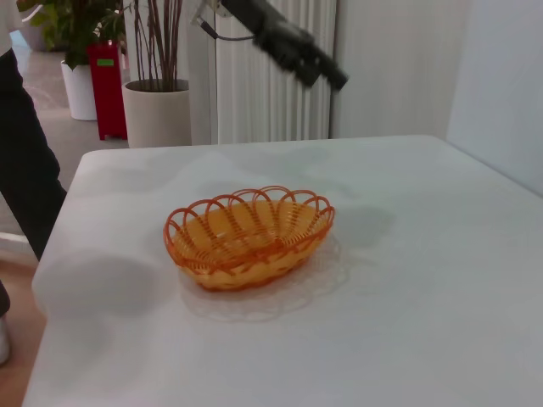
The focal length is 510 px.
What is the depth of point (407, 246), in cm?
52.5
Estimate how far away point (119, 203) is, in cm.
62.5
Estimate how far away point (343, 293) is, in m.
0.445
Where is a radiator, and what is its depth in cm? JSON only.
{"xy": [263, 105], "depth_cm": 201.1}
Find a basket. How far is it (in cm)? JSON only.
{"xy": [236, 242], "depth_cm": 52.0}
